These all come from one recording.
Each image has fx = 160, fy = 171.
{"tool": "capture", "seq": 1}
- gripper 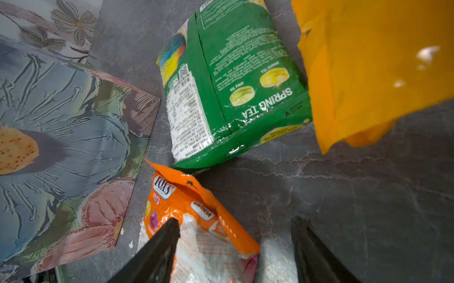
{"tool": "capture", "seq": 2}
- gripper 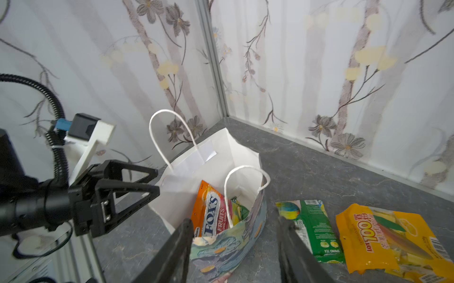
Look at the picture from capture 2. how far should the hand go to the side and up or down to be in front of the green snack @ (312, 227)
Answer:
right by 20.3 cm, down by 28.9 cm
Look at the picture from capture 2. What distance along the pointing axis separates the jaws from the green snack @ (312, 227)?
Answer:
20.0 cm
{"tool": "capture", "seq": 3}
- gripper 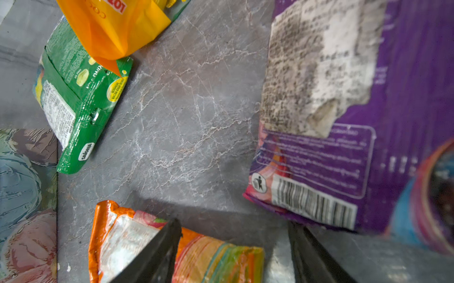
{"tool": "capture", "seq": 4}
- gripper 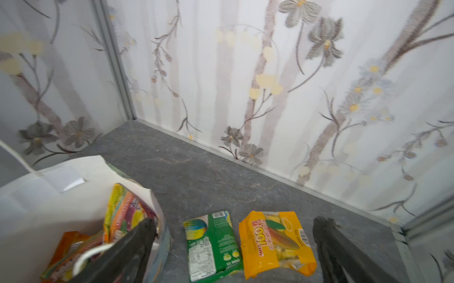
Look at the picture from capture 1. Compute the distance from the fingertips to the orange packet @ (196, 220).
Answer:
2.7 cm
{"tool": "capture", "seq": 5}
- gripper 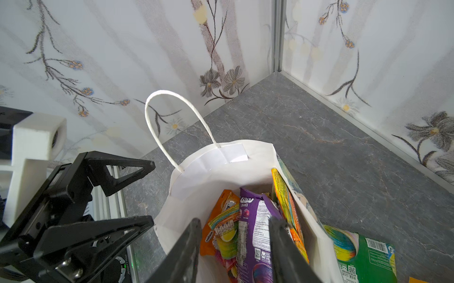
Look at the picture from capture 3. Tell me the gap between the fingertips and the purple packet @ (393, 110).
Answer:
8.9 cm
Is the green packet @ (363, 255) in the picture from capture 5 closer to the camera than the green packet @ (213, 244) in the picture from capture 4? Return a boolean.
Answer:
true
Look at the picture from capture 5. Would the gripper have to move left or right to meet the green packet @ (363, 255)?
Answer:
right
